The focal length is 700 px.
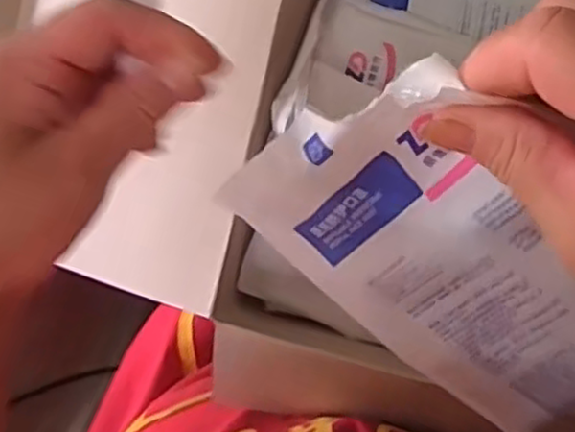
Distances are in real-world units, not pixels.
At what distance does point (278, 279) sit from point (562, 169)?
0.217m

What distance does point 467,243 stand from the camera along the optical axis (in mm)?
248

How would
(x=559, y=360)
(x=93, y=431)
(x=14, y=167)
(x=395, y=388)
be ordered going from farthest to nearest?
(x=93, y=431) → (x=395, y=388) → (x=559, y=360) → (x=14, y=167)

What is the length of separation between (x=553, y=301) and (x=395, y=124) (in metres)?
0.095

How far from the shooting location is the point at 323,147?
0.787 feet

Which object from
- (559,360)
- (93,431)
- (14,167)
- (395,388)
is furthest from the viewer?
(93,431)

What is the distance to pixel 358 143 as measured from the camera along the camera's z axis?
0.233 meters

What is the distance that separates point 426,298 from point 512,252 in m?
0.043

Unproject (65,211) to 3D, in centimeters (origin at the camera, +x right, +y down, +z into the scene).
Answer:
(-7.4, -0.3, 24.6)

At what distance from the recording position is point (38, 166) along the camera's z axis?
9.25 inches

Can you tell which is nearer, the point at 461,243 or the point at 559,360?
the point at 461,243

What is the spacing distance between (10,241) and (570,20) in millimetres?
186

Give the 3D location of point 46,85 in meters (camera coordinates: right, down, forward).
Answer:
(-0.078, -0.043, 0.234)

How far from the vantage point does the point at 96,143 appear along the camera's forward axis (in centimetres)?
23.9

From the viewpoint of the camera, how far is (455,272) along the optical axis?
261mm

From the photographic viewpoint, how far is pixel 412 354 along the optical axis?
11.74 inches

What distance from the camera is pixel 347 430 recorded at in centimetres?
35.1

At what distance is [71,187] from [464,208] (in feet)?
0.437

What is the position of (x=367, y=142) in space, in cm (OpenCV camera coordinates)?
(2.7, -2.5, 23.3)

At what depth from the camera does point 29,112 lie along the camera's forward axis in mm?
233

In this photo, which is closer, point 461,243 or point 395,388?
point 461,243

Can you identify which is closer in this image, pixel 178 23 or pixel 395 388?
pixel 178 23

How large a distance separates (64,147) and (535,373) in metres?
0.200
